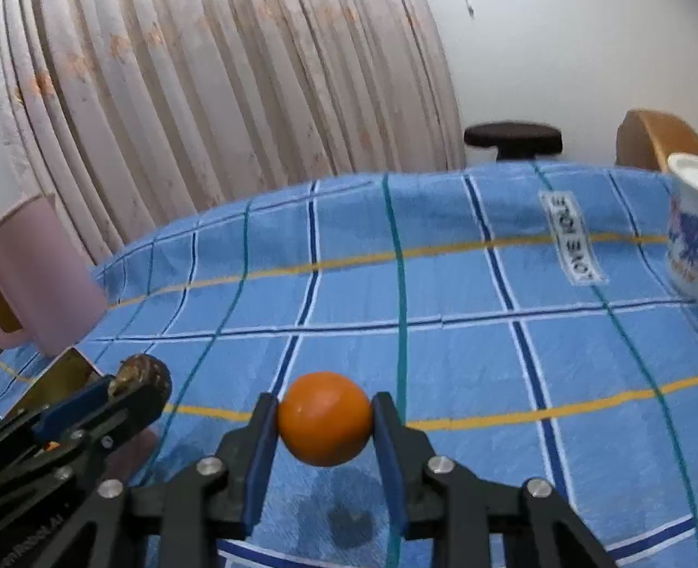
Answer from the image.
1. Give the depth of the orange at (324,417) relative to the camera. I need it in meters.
The camera is separated from the orange at (324,417) by 0.100 meters.
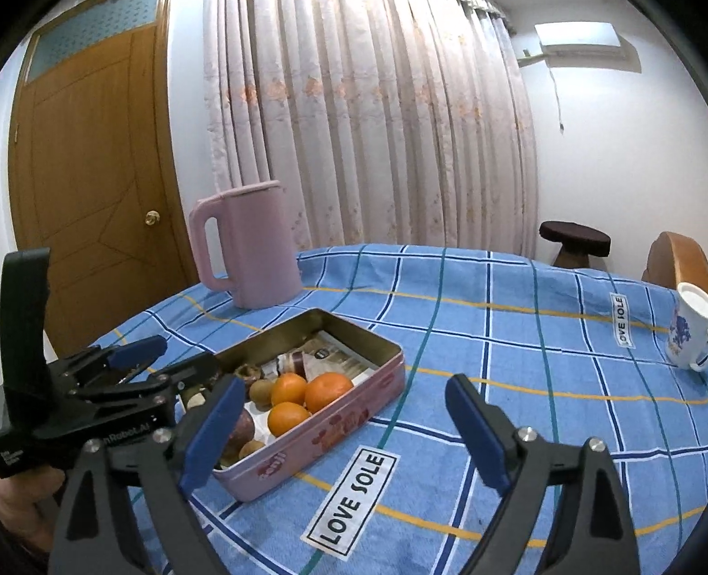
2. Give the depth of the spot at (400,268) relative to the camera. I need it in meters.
The camera is separated from the spot at (400,268) by 0.467 meters.
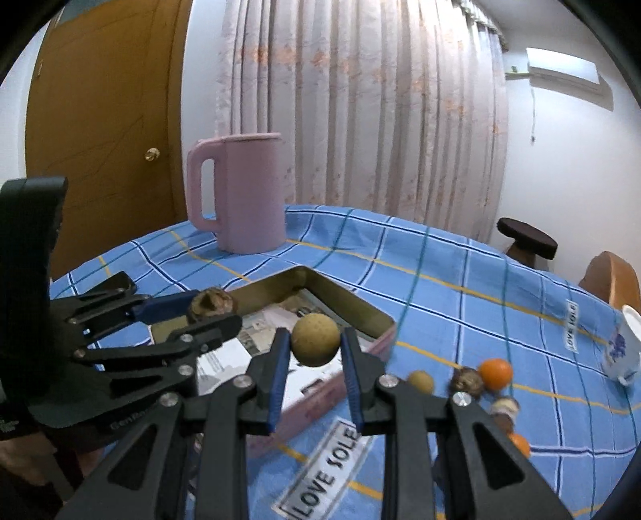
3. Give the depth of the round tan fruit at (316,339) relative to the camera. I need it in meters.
The camera is separated from the round tan fruit at (316,339) by 0.110 meters.
